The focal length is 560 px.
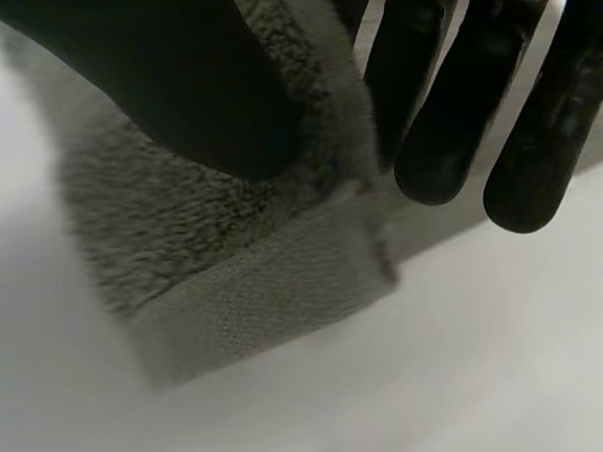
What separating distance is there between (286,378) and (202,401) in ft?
0.134

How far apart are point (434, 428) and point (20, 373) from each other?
20.1 cm

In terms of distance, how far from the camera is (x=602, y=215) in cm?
36.4

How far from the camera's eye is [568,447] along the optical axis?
1.066 ft

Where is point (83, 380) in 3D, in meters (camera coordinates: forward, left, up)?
(0.248, 0.093, -0.066)

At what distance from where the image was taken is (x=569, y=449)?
0.325 meters

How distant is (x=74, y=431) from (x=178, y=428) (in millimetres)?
42

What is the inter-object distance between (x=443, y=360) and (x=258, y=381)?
0.341ft

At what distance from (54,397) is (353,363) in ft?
0.449

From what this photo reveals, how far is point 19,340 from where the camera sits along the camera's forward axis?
0.797 feet

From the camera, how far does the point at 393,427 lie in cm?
29.0

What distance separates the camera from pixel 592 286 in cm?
35.4

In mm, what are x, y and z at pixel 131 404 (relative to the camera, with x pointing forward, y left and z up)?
(253, 74, -78)

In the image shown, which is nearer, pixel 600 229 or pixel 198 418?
pixel 198 418

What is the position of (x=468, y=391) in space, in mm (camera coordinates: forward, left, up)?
(308, -94, -93)

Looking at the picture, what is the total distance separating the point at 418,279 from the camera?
30.7cm

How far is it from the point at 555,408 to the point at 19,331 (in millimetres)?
290

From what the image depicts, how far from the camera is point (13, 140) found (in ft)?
0.819

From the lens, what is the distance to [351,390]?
286 mm
